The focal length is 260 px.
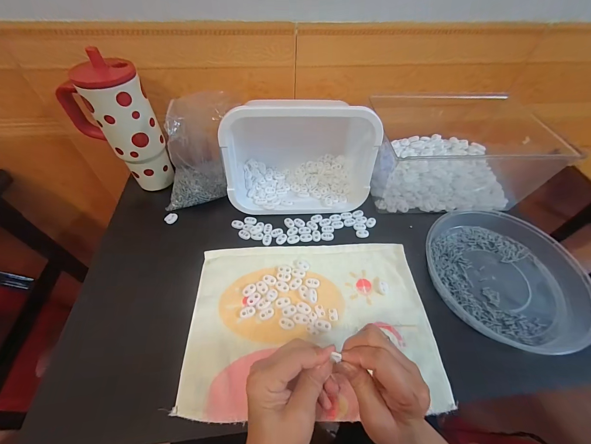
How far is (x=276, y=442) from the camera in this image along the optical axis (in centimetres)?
21.4

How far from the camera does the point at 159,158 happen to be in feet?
1.617

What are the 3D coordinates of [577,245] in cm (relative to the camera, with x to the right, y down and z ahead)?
(130.8, 11.0, 120.0)

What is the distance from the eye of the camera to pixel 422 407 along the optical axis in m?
0.224

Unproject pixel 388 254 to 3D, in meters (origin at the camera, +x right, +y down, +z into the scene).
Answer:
(0.158, 0.055, 0.442)

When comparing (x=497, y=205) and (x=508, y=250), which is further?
(x=497, y=205)

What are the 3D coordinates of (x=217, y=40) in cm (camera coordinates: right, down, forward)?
(-13.3, -30.7, 43.8)

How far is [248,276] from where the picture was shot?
16.04 inches

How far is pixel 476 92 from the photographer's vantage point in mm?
542

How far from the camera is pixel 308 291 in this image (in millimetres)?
390

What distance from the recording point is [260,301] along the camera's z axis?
0.380 metres

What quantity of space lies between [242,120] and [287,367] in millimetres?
430

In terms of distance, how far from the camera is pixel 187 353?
33.7cm

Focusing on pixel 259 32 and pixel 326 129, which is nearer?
pixel 259 32

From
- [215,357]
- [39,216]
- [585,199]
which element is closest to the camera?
[215,357]

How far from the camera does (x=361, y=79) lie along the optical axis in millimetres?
495

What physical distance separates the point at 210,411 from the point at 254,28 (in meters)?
0.551

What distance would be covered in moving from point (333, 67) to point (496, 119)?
0.391m

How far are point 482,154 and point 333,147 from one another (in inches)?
13.10

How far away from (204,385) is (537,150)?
774 millimetres

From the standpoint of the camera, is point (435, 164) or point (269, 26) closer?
point (269, 26)

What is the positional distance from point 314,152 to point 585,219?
0.887m

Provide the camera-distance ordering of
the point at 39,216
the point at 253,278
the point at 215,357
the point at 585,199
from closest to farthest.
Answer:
the point at 215,357 < the point at 253,278 < the point at 39,216 < the point at 585,199
